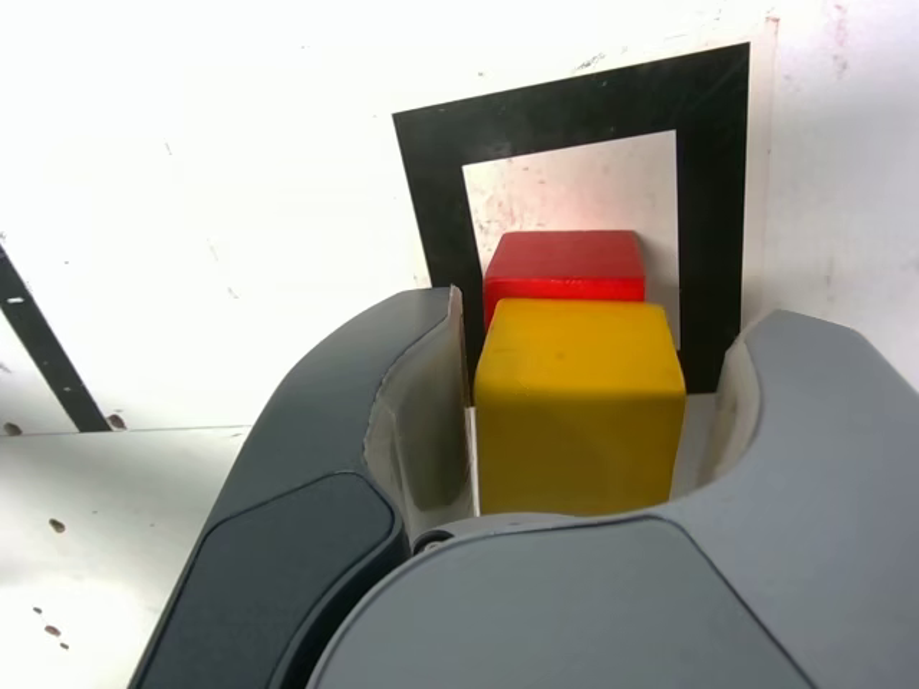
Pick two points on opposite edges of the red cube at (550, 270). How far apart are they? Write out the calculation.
True span ≈ 4.3 cm
Endpoints: (484, 282), (640, 256)
Span in the image = √((640 - 484)² + (282 - 256)²) = 158 px
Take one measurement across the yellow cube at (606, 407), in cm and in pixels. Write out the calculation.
True span ≈ 4.1 cm
Endpoints: (476, 405), (682, 409)
Span in the image = √((682 - 476)² + (409 - 405)²) = 206 px
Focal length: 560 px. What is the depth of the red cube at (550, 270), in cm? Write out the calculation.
Distance from the camera = focal length × true span / span in the image = 560 × 4.3 / 158 = 15.2 cm
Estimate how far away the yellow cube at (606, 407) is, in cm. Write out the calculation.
Distance from the camera = focal length × true span / span in the image = 560 × 4.1 / 206 = 11.1 cm
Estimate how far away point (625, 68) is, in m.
0.15
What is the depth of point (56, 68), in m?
0.18
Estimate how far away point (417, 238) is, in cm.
18.5
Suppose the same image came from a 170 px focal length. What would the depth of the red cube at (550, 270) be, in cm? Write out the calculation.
Distance from the camera = focal length × true span / span in the image = 170 × 4.3 / 158 = 4.6 cm
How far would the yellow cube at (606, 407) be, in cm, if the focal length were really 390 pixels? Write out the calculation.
Distance from the camera = focal length × true span / span in the image = 390 × 4.1 / 206 = 7.8 cm
